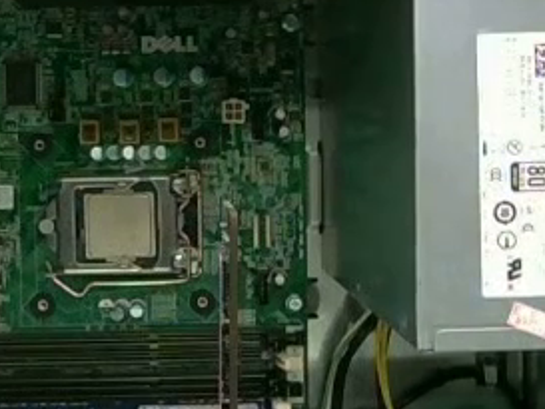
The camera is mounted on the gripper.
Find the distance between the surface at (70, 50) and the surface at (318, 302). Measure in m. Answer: about 0.169 metres
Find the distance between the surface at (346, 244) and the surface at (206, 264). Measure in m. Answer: about 0.074 metres
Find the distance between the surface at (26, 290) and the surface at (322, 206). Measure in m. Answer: about 0.145 metres
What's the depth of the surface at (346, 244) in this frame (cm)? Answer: about 33.5 centimetres
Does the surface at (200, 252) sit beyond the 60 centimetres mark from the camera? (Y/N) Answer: N
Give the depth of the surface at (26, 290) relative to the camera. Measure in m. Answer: about 0.363 metres
